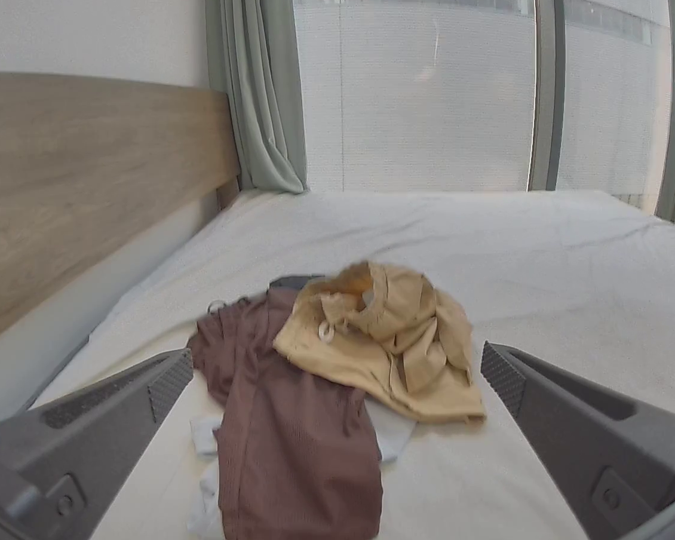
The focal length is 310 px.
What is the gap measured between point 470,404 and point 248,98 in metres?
1.295

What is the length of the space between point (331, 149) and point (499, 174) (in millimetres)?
925

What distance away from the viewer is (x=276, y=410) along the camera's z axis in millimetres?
354

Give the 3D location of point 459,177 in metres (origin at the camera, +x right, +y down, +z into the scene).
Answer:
(0.654, -0.468, 1.521)

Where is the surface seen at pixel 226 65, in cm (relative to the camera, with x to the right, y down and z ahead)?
(-48.6, -85.9, 108.4)

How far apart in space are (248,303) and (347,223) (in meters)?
0.562

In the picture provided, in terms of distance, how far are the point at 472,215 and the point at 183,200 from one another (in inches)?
40.33

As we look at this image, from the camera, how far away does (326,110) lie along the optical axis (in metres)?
1.378

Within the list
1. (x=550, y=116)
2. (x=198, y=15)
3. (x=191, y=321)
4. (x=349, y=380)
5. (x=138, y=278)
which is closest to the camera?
(x=349, y=380)

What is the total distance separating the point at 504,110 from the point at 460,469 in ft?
5.393

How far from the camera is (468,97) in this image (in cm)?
133.5

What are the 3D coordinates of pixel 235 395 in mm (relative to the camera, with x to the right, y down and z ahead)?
(-125, 162, 377)

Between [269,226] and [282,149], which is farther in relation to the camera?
[282,149]

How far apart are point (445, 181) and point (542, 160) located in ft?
1.824

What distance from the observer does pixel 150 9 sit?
62.5 centimetres

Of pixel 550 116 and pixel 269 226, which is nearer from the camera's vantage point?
pixel 269 226

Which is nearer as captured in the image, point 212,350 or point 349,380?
point 349,380

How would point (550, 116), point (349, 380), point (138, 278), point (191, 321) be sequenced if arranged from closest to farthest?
point (349, 380) < point (191, 321) < point (138, 278) < point (550, 116)

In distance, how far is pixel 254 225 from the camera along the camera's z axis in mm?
1010

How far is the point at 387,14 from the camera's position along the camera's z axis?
1.152 metres

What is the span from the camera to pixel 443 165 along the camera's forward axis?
1496mm

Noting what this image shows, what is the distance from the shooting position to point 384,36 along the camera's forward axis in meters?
1.207

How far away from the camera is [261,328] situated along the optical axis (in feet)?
1.538
